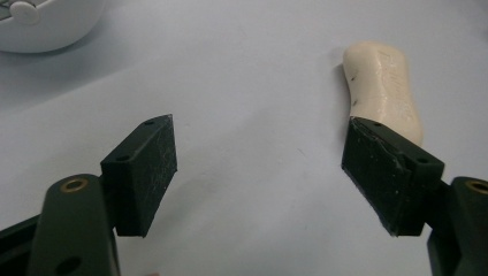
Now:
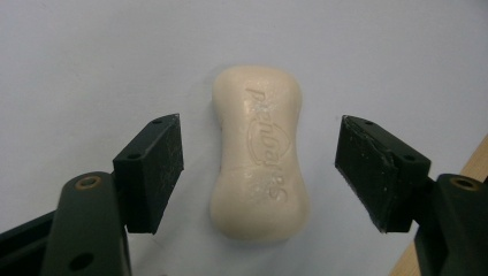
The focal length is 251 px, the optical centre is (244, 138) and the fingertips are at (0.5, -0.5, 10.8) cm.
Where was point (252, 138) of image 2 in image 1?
[385, 79]
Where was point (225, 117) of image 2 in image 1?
[360, 68]
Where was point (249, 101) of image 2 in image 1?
[380, 58]
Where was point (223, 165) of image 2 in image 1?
[360, 97]
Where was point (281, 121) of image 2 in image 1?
[402, 74]
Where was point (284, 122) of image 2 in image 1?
[404, 76]
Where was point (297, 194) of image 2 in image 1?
[418, 122]
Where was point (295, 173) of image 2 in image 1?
[414, 108]
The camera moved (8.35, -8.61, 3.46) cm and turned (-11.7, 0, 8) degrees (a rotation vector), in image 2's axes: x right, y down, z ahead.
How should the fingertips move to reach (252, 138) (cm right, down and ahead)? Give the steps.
Same point in image 1: (385, 79)
Lens distortion: small
With the camera's turn undone = (385, 79) rotated by (11.7, 0, -8) degrees = (382, 0)
Parallax in y = 0 - 138 = -138 px
Pixels from centre = 0 - 138 = -138 px
Depth = (focal length * move down - pixels from centre * move ahead) / parallax = (251 * (-8.61) - (-138) * 3.46) / (-138) = (-2161.11 - (-477.48)) / (-138) = -1683.63 / (-138) = 12.2 cm
Right of the camera = (x - centre x) * depth / focal length = (252 - 244) * 12.2 / 251 = 0.4 cm
Down from the camera = (y - centre y) * depth / focal length = (138 - 138) * 12.2 / 251 = 0.0 cm
Offset = (right, down, depth) - fingertips = (0.4, 0.0, 12.2) - (0.5, -0.5, 10.8) = (-0.1, 0.5, 1.4) cm
Is that point where the fingertips would close? maybe
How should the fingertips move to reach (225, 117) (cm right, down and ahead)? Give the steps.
Same point in image 1: (360, 68)
Lens distortion: small
With the camera's turn undone = (360, 68) rotated by (11.7, 0, -8) degrees = (355, -9)
Parallax in x = 355 - 225 = 130 px
Pixels from centre = 355 - 244 = 111 px
Depth = (focal length * move right - pixels from centre * move ahead) / parallax = (251 * 8.35 - 111 * 3.46) / 130 = (2095.85 - 384.06) / 130 = 1711.79 / 130 = 13.2 cm
Right of the camera = (x - centre x) * depth / focal length = (225 - 244) * 13.2 / 251 = -1.0 cm
Down from the camera = (y - centre y) * depth / focal length = (117 - 138) * 13.2 / 251 = -1.1 cm
Offset = (right, down, depth) - fingertips = (-1.0, -1.1, 13.2) - (0.5, -0.5, 10.8) = (-1.5, -0.6, 2.4) cm
Is that point where the fingertips would close? no
